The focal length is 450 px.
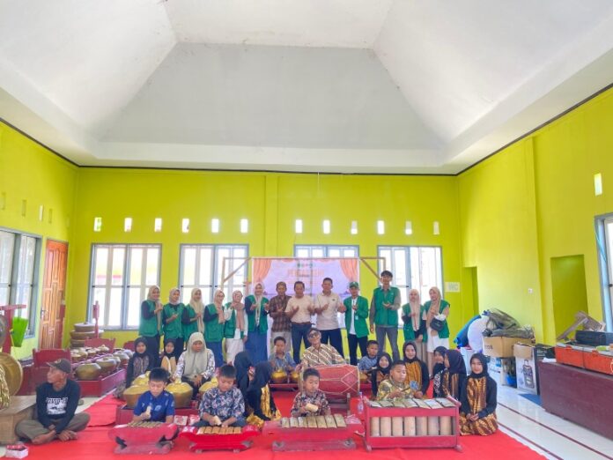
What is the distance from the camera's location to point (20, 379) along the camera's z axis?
5227 millimetres

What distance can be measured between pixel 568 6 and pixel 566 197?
3.08 m

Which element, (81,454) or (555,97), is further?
(555,97)

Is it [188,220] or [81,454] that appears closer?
[81,454]

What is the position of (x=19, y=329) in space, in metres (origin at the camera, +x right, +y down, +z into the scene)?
(-4.21, 1.46, 6.68)

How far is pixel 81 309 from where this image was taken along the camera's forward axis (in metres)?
9.88

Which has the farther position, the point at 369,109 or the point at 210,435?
the point at 369,109

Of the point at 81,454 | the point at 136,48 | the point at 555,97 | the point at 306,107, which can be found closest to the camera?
the point at 81,454

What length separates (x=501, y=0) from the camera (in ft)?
18.5

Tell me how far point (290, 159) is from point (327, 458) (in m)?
6.73

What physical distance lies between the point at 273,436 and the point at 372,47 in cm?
716

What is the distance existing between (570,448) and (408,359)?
1972 mm

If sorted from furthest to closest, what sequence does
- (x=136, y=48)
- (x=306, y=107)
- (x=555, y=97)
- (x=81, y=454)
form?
(x=306, y=107) > (x=136, y=48) > (x=555, y=97) > (x=81, y=454)

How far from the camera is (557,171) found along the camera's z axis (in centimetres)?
741

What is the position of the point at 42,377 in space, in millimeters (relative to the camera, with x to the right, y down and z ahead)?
(-3635, 2033, 6266)

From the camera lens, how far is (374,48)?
8766 mm

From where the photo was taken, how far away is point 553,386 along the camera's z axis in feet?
18.4

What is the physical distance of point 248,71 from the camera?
877 centimetres

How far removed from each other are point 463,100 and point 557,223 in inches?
103

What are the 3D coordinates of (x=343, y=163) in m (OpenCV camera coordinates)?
(0.82, -1.45, 9.92)

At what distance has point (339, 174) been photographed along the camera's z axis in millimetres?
10672

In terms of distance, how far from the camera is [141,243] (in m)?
10.2

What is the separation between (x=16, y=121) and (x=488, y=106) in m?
7.80
